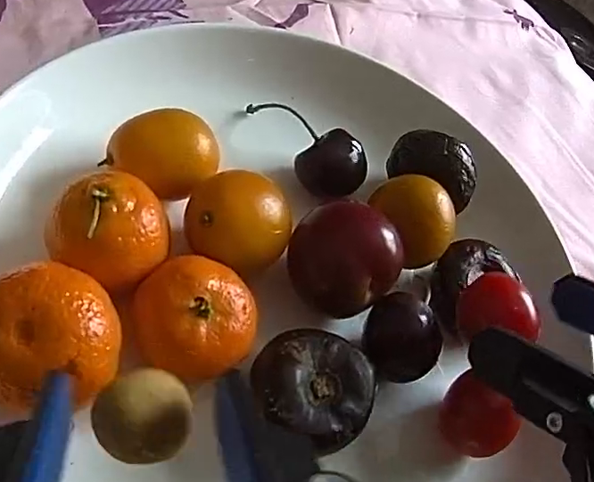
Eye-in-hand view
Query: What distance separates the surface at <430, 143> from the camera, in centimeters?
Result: 21.4
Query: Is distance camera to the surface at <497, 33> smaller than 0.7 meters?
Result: Yes
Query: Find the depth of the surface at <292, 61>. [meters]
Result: 0.242
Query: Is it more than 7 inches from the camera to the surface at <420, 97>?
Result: Yes
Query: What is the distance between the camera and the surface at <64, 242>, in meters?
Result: 0.150
